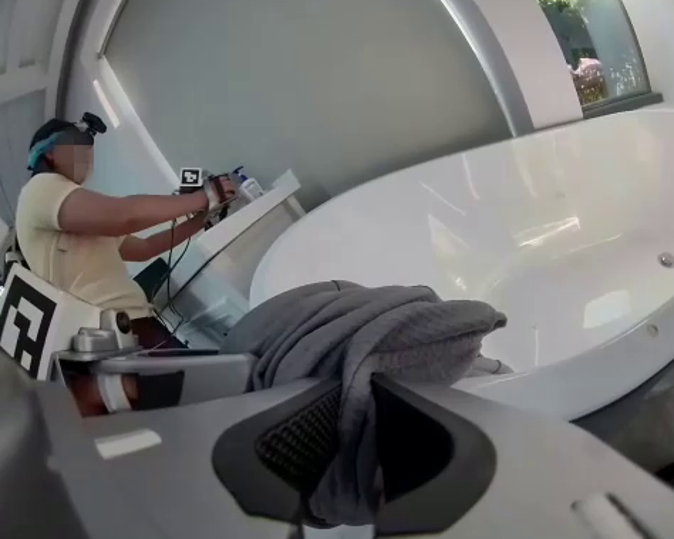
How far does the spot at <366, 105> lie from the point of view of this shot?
691 millimetres.
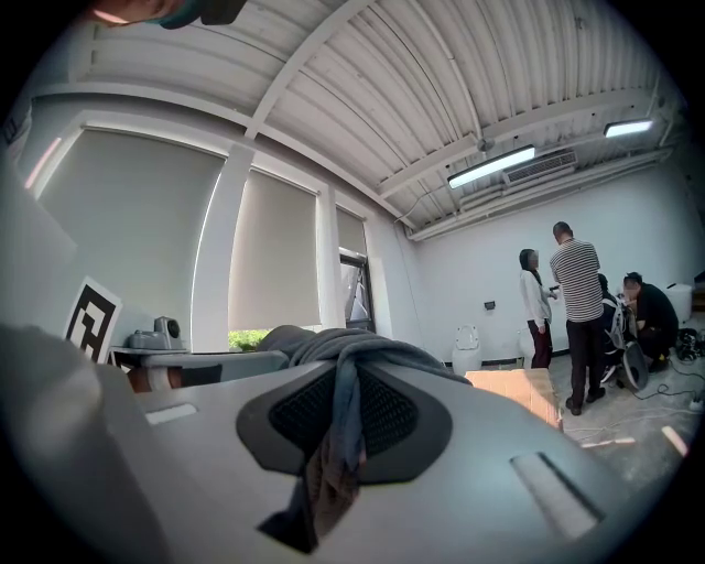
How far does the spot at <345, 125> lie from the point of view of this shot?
1289 millimetres.
